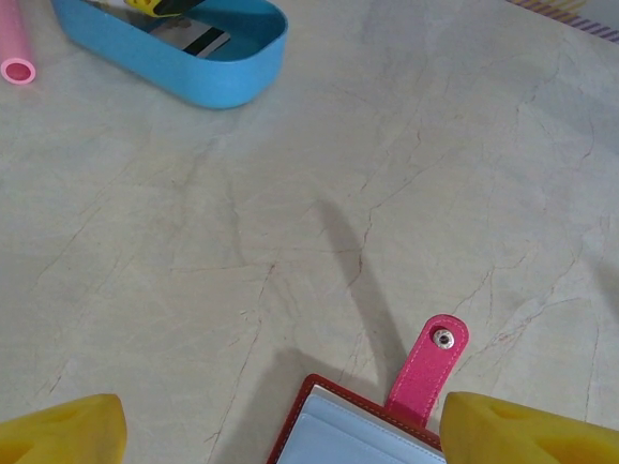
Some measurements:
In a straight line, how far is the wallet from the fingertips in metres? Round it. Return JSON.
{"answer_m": 0.11}
